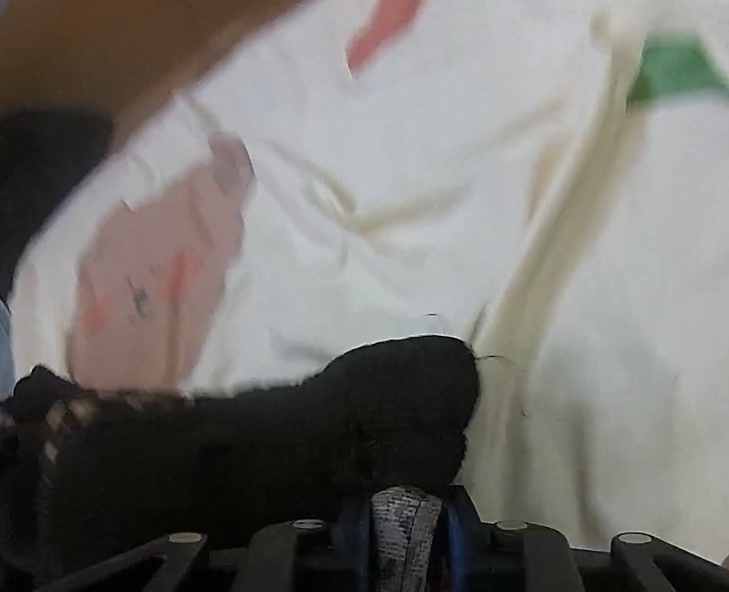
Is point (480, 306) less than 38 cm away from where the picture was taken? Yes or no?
Yes
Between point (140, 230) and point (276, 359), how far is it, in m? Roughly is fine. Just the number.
0.22
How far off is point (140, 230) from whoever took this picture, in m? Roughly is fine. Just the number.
0.41
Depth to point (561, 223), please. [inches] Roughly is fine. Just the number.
8
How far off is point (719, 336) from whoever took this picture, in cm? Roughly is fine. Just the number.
15
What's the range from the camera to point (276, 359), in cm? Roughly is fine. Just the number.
26
